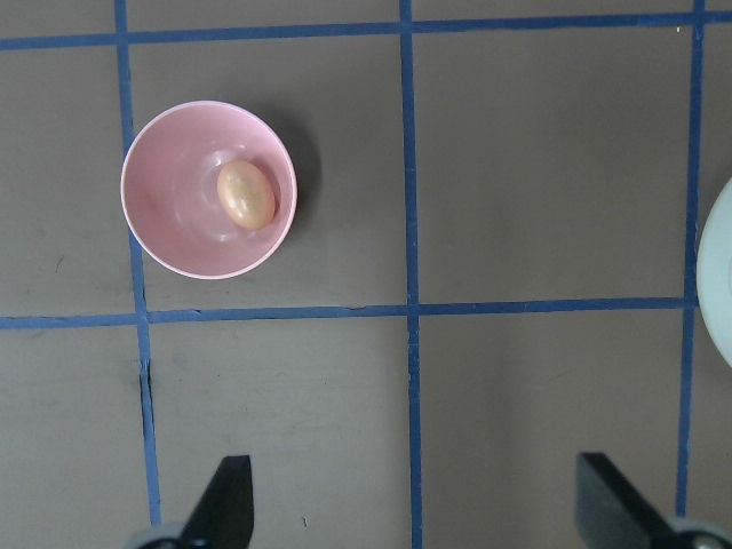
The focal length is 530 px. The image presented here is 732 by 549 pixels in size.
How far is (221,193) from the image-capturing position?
0.426 m

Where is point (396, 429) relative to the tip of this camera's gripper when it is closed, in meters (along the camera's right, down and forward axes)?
(0.011, 0.081, 0.314)

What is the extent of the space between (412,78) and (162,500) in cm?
43.8

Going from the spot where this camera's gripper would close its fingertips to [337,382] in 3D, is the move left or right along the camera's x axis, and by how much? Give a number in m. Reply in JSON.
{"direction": "left", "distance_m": 0.041}

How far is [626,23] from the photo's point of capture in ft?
1.430

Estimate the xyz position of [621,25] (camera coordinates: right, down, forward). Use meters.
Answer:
(0.207, -0.205, 0.436)

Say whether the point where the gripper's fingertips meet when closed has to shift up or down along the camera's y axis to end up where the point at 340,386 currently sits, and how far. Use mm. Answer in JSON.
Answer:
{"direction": "down", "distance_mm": 42}

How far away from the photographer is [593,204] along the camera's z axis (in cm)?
45.2

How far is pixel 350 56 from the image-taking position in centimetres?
44.3

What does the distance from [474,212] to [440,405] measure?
17.3 centimetres

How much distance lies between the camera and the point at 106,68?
17.63 inches

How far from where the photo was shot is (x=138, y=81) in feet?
1.472

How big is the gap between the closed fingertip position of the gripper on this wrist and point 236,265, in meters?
0.294

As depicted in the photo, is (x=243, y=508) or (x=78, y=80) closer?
(x=243, y=508)

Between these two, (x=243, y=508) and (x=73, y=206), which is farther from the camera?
(x=73, y=206)

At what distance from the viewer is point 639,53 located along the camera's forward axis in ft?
1.440

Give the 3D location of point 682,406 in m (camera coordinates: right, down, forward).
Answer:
(0.276, 0.118, 0.468)

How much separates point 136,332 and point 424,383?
26.0 centimetres

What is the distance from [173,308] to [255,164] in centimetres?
14.7

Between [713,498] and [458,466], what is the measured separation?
0.233 metres

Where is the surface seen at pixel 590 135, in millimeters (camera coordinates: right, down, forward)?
(185, -117, 446)

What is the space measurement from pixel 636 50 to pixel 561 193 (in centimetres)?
13.2

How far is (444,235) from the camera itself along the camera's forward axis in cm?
45.7

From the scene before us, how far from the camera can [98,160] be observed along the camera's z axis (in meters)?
0.456
